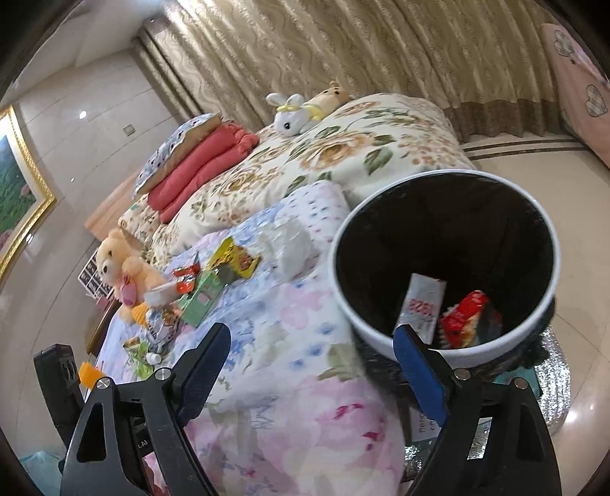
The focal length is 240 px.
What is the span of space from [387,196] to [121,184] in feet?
5.415

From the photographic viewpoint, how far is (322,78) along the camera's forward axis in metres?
1.145

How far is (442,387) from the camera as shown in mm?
62

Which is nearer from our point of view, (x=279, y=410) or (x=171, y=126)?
(x=279, y=410)

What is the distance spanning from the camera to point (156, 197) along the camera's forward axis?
3.051 feet

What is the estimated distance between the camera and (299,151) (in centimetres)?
55.5

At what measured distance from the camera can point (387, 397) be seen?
14.7cm

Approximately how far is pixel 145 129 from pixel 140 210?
83.0 centimetres

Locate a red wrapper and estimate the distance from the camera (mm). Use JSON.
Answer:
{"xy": [465, 317], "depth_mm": 195}

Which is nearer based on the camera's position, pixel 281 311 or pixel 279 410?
pixel 279 410

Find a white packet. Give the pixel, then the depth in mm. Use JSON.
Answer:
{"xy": [421, 301], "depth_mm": 257}

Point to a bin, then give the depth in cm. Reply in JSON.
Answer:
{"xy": [450, 343], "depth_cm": 19.8}

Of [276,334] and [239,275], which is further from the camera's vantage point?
[239,275]

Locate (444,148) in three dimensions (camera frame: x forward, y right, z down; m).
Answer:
(0.380, 0.274, -0.231)

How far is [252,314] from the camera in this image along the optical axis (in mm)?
258

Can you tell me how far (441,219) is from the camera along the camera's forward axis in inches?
9.41

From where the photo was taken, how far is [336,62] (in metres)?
1.007

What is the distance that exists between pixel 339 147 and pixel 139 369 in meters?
0.585

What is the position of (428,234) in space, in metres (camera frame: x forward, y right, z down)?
(0.254, 0.142, -0.033)

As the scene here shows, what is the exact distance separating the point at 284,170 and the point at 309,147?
84 mm
